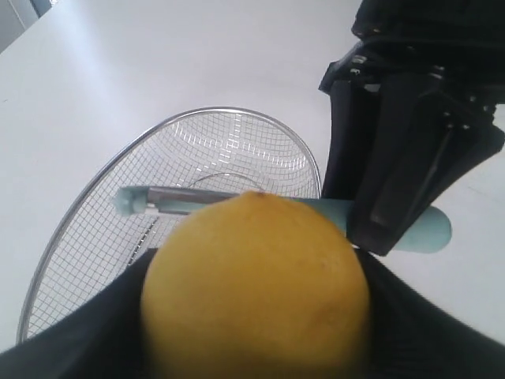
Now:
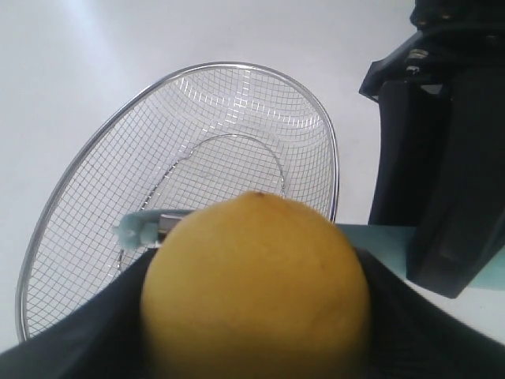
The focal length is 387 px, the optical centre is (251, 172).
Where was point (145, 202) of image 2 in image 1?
[141, 240]
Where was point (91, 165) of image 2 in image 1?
[91, 205]
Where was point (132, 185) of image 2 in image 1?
[129, 223]
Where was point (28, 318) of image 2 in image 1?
hidden
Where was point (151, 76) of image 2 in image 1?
[149, 118]
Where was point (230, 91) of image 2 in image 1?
[222, 133]
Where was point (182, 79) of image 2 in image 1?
[178, 123]
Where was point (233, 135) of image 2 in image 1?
[226, 174]
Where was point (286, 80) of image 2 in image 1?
[274, 124]
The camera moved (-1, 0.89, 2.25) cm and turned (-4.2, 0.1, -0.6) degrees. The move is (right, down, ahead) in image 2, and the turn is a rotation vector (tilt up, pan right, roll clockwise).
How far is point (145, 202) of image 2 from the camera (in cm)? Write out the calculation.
In image 1: (141, 240)
Lens distortion: small
Without the rotation = (141, 240) rotated by (4.2, -0.1, 0.6) degrees = (141, 210)
Shift in y = 210 - 202 = 8 px, too small to triangulate
Estimated depth ~ 36.6 cm
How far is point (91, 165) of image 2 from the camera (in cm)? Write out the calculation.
In image 1: (91, 205)
Lens distortion: small
Without the rotation = (91, 205) rotated by (4.2, -0.1, 0.6) degrees = (91, 175)
Shift in y = 175 - 165 = 10 px
Pixels from centre = 175 - 172 = 3 px
Depth = (focal length * move down - pixels from centre * move ahead) / shift = (387 * 0.89 - 3 * 2.25) / 10 = (344.43 - 6.75) / 10 = 337.68 / 10 = 33.8 cm
